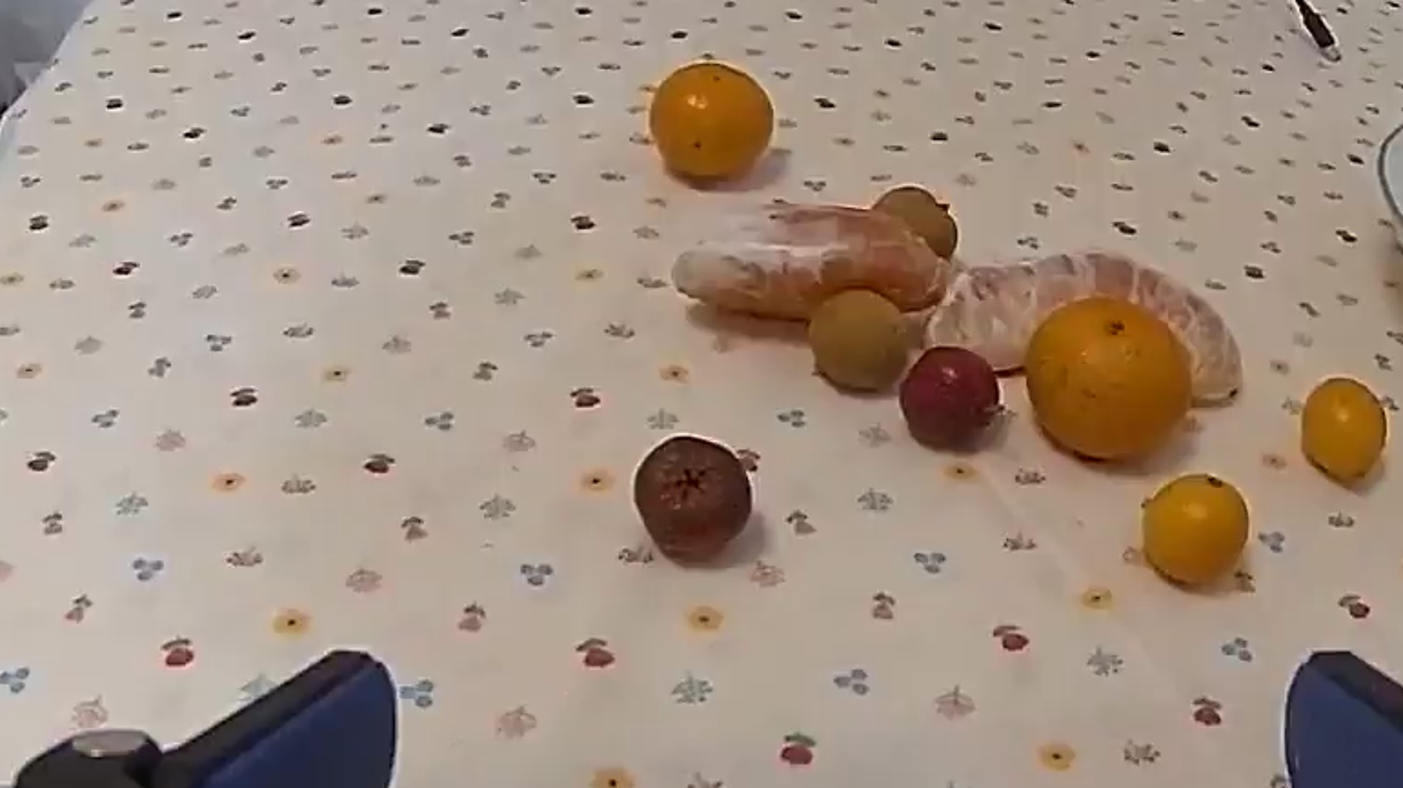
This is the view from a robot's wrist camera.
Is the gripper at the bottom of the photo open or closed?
The gripper is open, with its two fingers set wide apart.
How wide is the brown fruit at pixel (694, 499), so I know how far to open the claw (mm)?
26
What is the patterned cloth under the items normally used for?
Covering a table
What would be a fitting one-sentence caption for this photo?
Assorted whole and peeled fruits lie scattered on a patterned cloth in front of a gripper.
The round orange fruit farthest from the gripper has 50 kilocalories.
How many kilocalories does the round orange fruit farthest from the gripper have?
50 kilocalories
